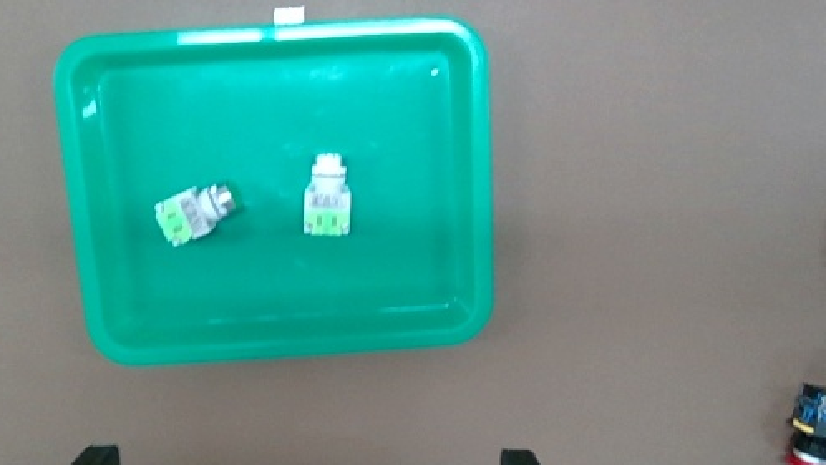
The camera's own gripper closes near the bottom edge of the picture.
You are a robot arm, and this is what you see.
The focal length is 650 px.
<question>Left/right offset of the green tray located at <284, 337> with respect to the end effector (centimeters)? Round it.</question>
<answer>For the green tray located at <284, 337>: 5 centimeters to the left.</answer>
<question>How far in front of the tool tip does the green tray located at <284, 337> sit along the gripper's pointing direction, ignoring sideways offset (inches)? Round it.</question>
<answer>The green tray located at <284, 337>: 14 inches.</answer>
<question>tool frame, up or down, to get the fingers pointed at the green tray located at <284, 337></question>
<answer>In the gripper's frame, the vertical direction toward the green tray located at <284, 337> is down.</answer>
